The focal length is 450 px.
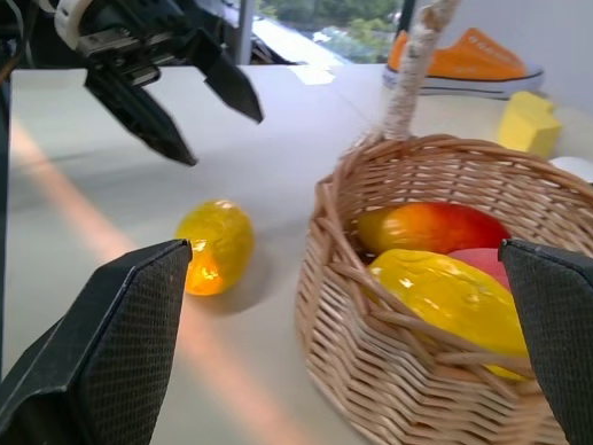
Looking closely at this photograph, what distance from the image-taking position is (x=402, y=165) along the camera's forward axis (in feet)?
1.05

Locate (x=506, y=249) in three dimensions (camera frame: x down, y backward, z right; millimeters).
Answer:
(6, -98, 46)

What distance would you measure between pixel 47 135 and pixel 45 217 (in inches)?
5.56

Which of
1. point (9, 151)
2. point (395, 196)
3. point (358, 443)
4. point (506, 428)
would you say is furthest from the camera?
point (9, 151)

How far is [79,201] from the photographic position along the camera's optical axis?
1.258 feet

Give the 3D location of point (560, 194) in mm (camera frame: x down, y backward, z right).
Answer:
(-19, -300, 178)

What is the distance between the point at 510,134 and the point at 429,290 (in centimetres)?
43.9

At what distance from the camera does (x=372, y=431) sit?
234mm

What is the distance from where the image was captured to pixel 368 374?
0.21 m

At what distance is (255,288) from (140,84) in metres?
0.15

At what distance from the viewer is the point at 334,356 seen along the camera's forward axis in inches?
9.23

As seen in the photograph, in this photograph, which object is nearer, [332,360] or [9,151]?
[332,360]

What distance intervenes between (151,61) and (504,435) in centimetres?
28.0

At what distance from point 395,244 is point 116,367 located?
0.25 m

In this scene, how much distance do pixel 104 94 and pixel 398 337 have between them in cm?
21.5

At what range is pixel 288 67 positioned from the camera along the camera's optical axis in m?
0.71

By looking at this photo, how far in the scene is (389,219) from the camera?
31.0cm

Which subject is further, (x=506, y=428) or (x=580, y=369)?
(x=506, y=428)

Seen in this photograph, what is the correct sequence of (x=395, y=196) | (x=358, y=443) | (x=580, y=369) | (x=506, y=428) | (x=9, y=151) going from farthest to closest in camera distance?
(x=9, y=151) > (x=395, y=196) > (x=358, y=443) > (x=506, y=428) > (x=580, y=369)

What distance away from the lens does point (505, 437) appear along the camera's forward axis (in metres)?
0.19

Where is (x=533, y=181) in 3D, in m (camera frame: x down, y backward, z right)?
(-0.028, -0.311, 0.166)

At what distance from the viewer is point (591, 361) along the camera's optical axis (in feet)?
0.23

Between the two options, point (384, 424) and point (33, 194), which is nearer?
point (384, 424)
